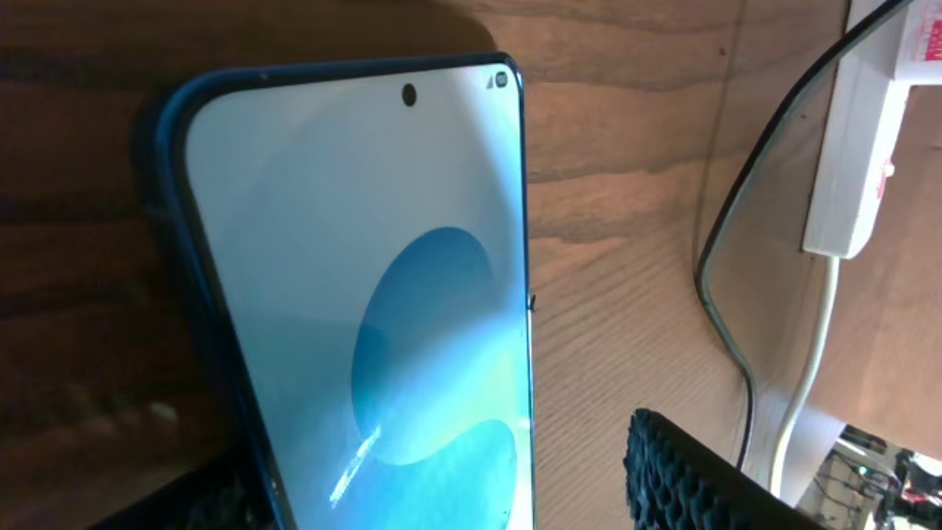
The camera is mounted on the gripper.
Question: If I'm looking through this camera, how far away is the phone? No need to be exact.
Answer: About 0.07 meters

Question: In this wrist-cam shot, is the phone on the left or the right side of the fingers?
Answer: Left

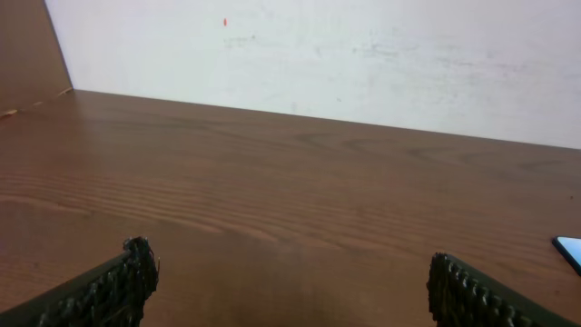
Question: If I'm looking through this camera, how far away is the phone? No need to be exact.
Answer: About 0.34 meters

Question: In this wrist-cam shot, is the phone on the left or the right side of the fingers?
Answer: Right

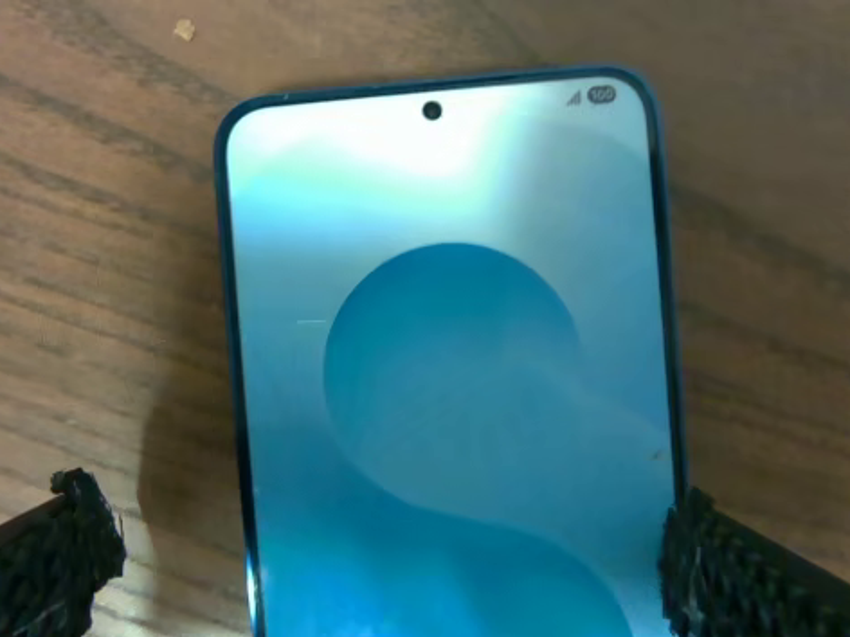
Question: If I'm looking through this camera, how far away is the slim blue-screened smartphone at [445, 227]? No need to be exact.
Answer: About 0.10 meters

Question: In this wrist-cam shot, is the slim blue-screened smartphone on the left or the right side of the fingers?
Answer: Right

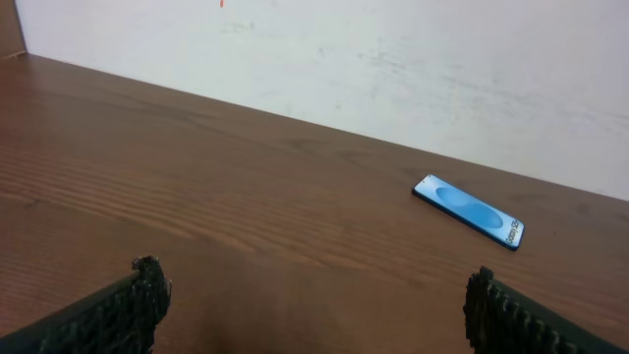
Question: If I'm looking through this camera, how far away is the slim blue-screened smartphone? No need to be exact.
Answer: About 0.45 meters

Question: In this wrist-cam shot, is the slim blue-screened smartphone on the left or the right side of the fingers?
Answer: Right

